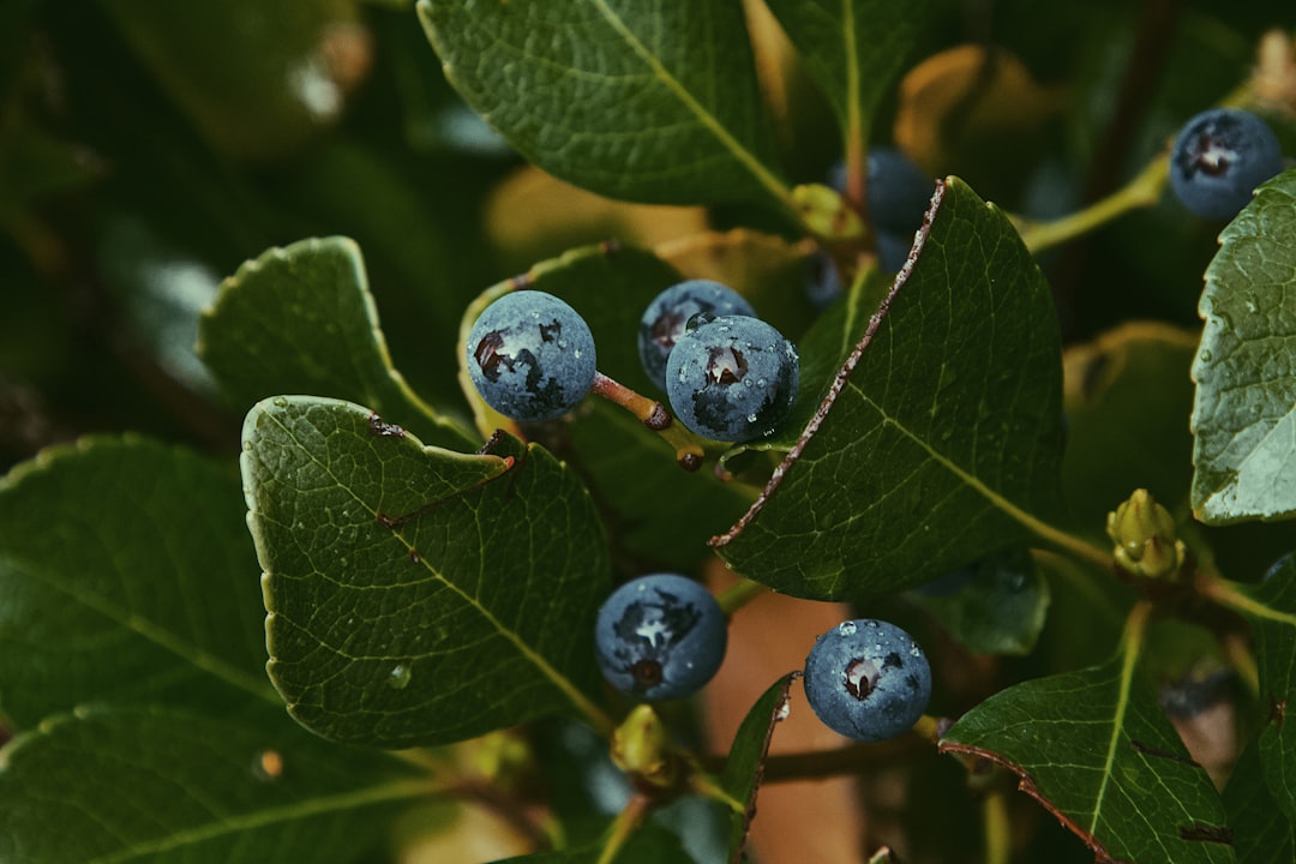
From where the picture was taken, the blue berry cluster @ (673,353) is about 149 mm away.
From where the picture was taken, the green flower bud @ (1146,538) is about 160 mm away.
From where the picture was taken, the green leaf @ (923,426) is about 152 mm away.
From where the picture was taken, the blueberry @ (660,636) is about 161 mm away.
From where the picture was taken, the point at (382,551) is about 152 mm away.
